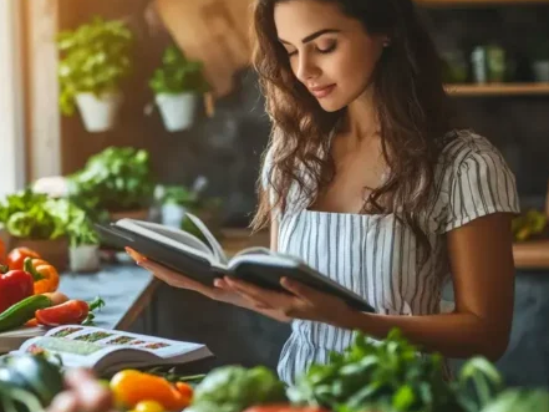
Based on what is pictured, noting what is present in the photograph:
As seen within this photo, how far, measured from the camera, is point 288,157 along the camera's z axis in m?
2.51

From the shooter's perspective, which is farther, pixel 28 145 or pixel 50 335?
pixel 28 145

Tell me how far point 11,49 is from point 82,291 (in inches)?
62.4

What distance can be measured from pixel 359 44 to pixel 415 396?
1.09 metres

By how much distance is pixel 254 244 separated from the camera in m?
4.43

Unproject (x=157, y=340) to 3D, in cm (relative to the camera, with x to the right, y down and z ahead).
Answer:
(-24, 28, 221)

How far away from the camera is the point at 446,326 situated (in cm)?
213

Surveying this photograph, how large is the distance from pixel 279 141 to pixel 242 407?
123 cm

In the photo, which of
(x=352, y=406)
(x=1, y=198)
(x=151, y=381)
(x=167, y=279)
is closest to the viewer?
(x=352, y=406)

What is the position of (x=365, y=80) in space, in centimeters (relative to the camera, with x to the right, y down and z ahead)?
(20, -27, 234)

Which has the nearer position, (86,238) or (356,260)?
(356,260)

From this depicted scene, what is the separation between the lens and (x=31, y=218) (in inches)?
145

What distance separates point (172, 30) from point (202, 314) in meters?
1.35

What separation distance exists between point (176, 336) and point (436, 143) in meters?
2.23

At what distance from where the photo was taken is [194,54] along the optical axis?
4814 mm

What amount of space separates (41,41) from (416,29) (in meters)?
2.66

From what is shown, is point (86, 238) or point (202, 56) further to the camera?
point (202, 56)

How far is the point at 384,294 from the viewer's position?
92.1 inches

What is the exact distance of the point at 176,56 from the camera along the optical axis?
4.68 metres

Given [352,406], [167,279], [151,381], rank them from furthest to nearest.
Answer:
[167,279], [151,381], [352,406]

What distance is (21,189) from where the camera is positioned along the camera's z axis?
4.56 meters

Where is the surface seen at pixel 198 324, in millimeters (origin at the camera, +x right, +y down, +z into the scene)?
(-303, 472, 4288)

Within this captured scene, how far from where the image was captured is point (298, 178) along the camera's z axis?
249 centimetres
